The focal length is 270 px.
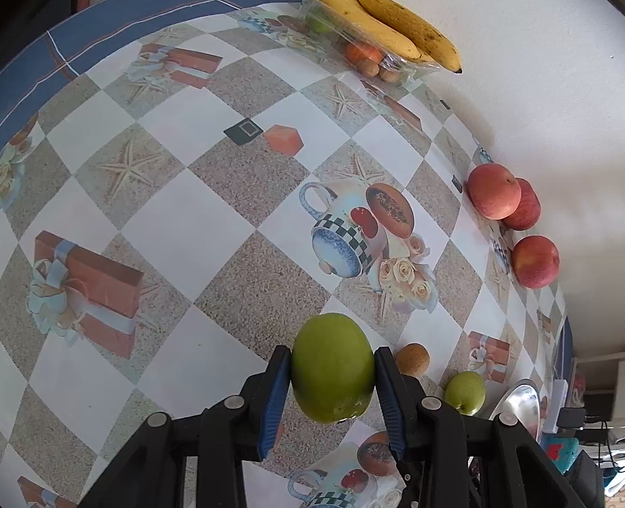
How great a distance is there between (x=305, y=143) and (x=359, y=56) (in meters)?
0.17

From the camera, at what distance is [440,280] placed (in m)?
0.22

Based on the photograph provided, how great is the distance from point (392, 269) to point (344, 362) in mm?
121

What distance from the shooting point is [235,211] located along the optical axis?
0.540ft

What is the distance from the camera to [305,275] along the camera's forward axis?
17.2cm

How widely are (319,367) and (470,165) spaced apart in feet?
1.17

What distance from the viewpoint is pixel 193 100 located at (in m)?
0.17

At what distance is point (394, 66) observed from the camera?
0.763 feet

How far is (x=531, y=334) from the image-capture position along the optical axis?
0.28 m

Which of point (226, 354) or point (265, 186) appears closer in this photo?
point (226, 354)

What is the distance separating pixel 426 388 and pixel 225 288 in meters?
0.18

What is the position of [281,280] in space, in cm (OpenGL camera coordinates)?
(-1.9, -1.7, -16.5)

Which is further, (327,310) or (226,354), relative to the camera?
(327,310)

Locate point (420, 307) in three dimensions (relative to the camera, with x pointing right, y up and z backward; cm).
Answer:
(9.0, -4.3, -20.4)

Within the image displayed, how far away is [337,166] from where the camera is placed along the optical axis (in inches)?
8.05

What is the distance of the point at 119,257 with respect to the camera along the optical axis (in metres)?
0.13

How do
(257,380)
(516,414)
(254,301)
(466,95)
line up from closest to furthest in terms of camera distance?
1. (257,380)
2. (254,301)
3. (516,414)
4. (466,95)

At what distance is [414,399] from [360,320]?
0.11m

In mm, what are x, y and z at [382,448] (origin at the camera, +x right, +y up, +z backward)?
(52, -148, -158)

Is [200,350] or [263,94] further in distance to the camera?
[263,94]

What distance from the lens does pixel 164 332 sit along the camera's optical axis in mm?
127

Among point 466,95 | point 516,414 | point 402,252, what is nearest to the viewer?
point 402,252

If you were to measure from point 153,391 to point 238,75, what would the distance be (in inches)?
9.68
